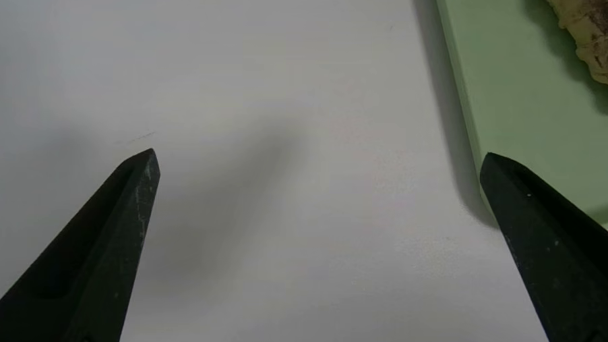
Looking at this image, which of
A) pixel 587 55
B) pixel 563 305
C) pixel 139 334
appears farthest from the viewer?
pixel 587 55

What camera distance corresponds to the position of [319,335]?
0.20 m

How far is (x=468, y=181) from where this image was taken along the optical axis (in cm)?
21.5

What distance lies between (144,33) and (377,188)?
0.419ft

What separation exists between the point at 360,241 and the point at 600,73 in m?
0.14

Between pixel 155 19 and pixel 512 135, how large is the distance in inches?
7.02

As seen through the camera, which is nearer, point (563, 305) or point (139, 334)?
point (563, 305)

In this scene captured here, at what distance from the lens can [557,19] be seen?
8.80 inches

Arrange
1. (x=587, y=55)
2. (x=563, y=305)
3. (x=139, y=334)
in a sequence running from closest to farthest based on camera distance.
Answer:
(x=563, y=305), (x=139, y=334), (x=587, y=55)

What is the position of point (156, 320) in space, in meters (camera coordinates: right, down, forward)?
(-0.066, 0.066, 0.189)

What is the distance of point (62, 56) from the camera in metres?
0.19

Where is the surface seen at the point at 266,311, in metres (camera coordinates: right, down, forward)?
(-0.017, 0.064, 0.197)

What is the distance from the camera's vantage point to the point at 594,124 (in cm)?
22.6

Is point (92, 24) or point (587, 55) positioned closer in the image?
point (92, 24)

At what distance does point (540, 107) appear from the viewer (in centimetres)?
22.1

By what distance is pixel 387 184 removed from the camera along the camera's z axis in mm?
209

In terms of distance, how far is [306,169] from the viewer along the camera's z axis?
202 millimetres

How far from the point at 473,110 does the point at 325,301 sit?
112mm

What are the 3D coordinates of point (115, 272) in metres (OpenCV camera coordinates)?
(-0.039, 0.021, 0.087)

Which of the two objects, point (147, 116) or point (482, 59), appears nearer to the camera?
point (147, 116)

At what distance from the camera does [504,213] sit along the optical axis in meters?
0.11

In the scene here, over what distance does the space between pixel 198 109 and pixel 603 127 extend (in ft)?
0.66
